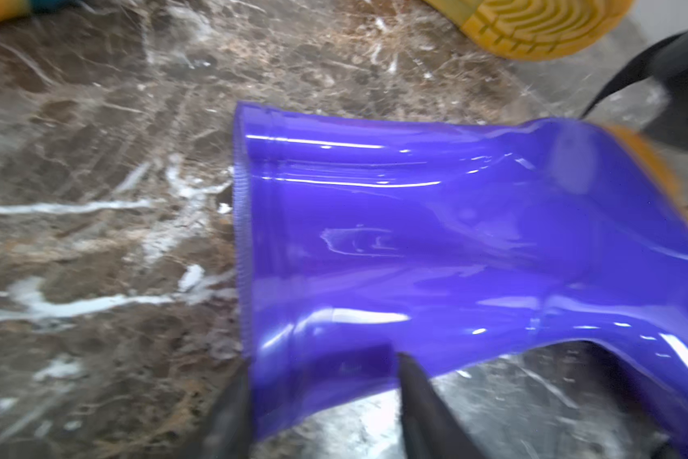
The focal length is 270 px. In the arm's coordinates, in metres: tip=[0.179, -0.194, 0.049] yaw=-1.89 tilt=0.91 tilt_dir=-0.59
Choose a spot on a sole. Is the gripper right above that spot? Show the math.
Sole: at (530, 16)
Spot straight below the gripper: (297, 362)
Gap right in the picture ≈ 0.190 m
Gap up in the picture ≈ 0.257 m
Picture right, in the arm's axes = (cos(yaw), sin(yaw)) = (cos(-1.89), sin(-1.89)) = (-0.314, -0.949)
Picture up, in the arm's axes = (-sin(yaw), cos(yaw)) = (0.949, -0.314)
Move = gap right × picture right + gap up × picture up = 0.190 × (-0.314, -0.949) + 0.257 × (0.949, -0.314) = (0.184, -0.261) m
Target = tip + move = (0.179, -0.194) + (0.184, -0.261) = (0.363, -0.455) m
Distance to move = √(0.184² + (-0.261)²) = 0.319 m
Lined up (within 0.02 m)? 0.319 ≥ 0.02, so no
